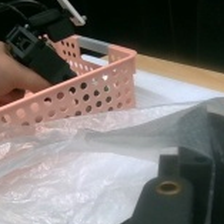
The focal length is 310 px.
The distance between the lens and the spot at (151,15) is 1416 millimeters.
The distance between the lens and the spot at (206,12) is 1340 millimeters.
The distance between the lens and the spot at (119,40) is 1556 millimeters.
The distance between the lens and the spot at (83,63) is 520 millimeters.
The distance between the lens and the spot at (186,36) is 1391 millimeters.
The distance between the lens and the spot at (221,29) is 1439 millimeters.
